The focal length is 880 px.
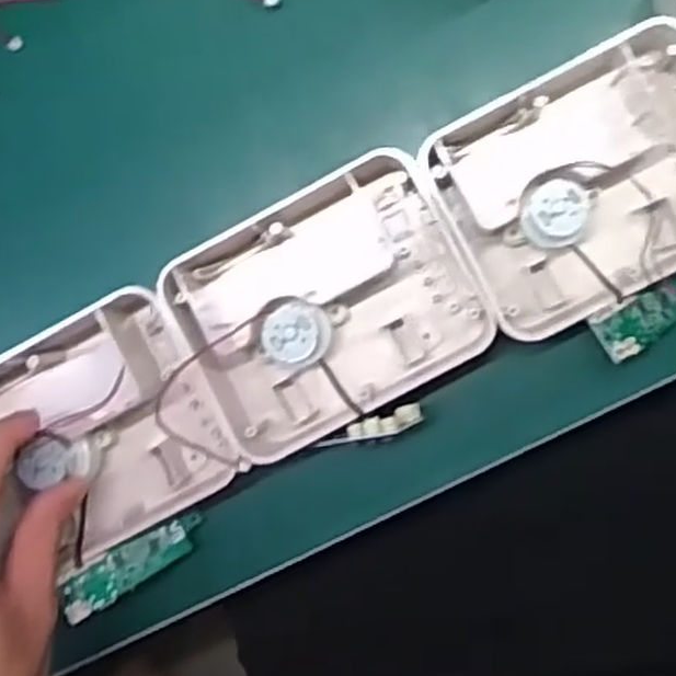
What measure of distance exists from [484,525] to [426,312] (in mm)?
296

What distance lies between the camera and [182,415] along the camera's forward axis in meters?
0.42

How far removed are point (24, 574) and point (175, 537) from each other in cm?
7.2

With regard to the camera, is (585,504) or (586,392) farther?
(585,504)

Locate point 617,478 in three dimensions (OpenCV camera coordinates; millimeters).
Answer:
(207, 103, 651)

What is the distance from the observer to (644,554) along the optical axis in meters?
0.64

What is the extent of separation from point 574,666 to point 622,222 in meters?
0.38

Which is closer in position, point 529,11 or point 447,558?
point 529,11

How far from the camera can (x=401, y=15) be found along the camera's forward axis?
0.42 metres

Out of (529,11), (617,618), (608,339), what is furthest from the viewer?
(617,618)

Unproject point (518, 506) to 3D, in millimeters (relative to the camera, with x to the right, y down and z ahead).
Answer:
(135, 124, 659)

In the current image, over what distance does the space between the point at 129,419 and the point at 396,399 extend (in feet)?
0.47

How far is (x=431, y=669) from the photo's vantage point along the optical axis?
63.6cm

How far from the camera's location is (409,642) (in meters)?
0.64

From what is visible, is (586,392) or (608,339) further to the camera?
(586,392)

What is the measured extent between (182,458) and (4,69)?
0.717 ft

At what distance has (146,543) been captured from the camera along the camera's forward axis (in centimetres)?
42.1

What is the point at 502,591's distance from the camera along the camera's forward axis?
25.61 inches

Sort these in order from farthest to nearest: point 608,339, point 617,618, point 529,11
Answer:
point 617,618
point 529,11
point 608,339

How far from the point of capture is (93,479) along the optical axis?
42.8 cm

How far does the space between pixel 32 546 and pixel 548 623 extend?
0.40m

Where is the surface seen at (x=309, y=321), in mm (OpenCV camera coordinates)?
(-12, -8, 388)

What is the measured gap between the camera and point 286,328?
0.39 meters
